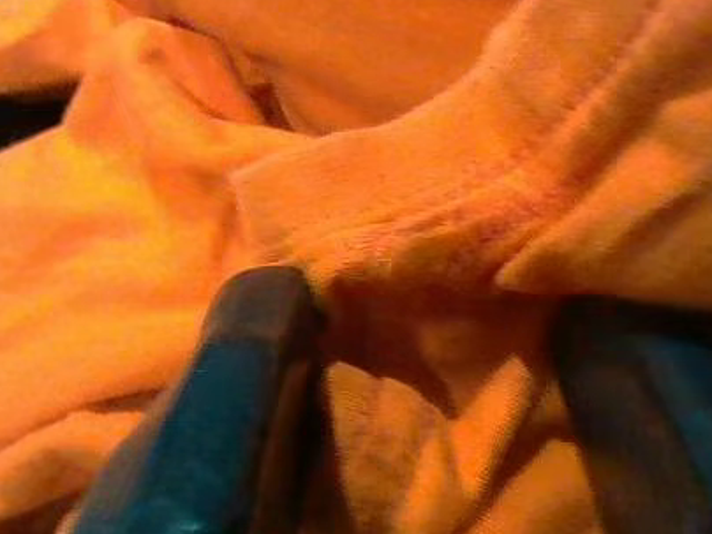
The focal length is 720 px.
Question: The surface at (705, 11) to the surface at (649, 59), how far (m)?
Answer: About 0.006 metres apart.

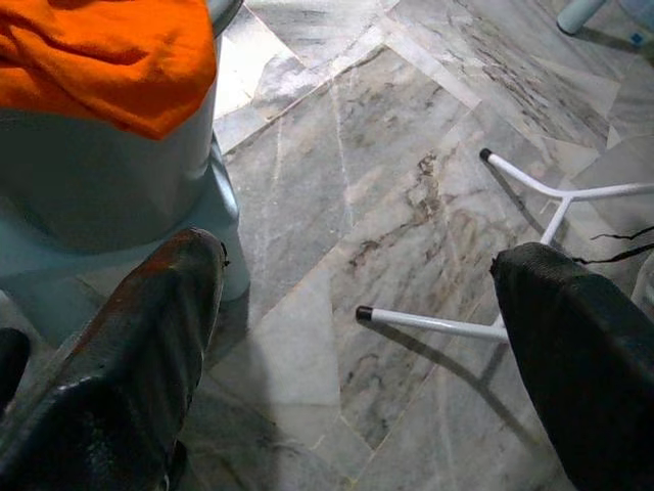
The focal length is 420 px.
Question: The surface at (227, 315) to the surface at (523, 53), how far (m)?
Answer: About 1.142 metres apart.

